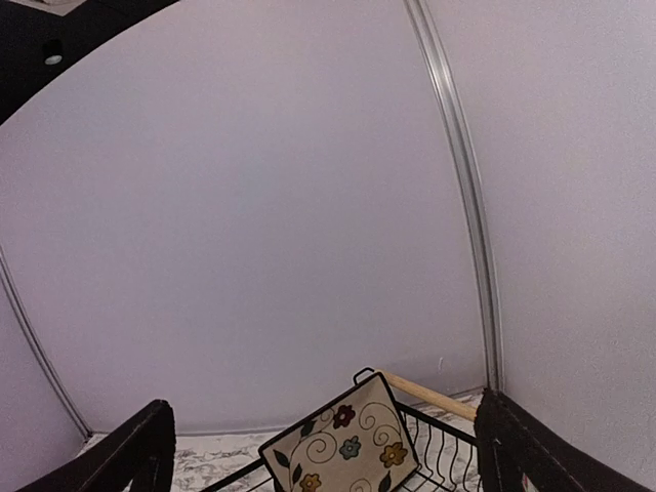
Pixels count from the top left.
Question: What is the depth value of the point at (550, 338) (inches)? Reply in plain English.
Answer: The depth of the point at (550, 338) is 15.4 inches.

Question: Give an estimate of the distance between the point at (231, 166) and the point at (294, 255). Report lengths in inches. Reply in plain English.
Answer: The Euclidean distance from the point at (231, 166) to the point at (294, 255) measures 7.9 inches.

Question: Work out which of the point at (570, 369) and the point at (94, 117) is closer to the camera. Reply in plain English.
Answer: Looking at the point at (570, 369) and the point at (94, 117), what sits nearer the lens is the point at (570, 369).

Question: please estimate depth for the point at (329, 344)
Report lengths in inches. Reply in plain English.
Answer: The point at (329, 344) sits 27.2 inches from the camera.

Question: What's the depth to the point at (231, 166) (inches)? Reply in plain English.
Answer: The point at (231, 166) has a depth from the camera of 24.4 inches.

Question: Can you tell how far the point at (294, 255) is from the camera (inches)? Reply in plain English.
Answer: Along the camera's viewing axis, the point at (294, 255) is 25.6 inches out.

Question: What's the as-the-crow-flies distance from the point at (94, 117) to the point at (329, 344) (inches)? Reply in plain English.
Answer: distance from the point at (94, 117) to the point at (329, 344) is roughly 27.3 inches

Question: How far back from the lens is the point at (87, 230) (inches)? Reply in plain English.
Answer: Relative to the camera, the point at (87, 230) sits at a depth of 27.0 inches.

